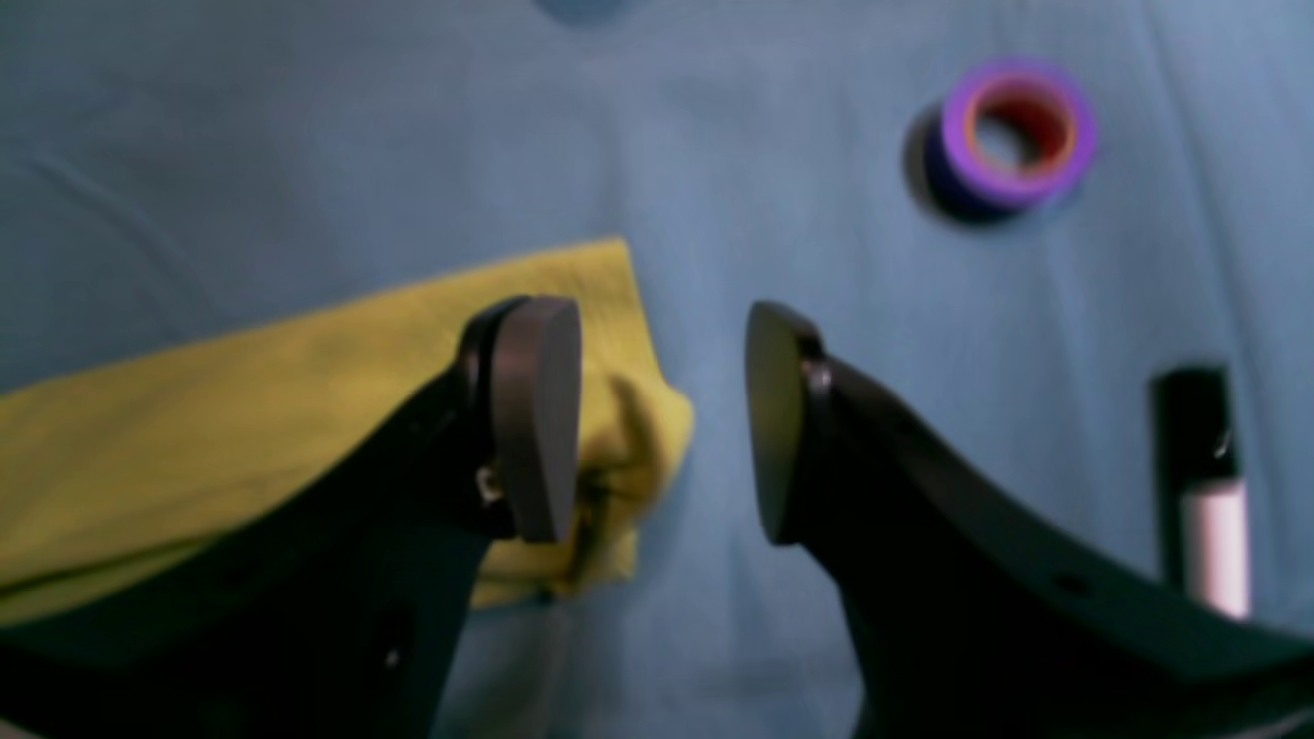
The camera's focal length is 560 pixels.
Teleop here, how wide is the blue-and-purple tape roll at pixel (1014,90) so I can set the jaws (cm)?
5.5 centimeters.
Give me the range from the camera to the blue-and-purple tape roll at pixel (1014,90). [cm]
19.0 centimeters.
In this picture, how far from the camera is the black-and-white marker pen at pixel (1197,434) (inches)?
7.2 inches.
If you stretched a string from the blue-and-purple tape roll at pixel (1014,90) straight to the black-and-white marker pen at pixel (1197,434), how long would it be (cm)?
12.9 centimeters.
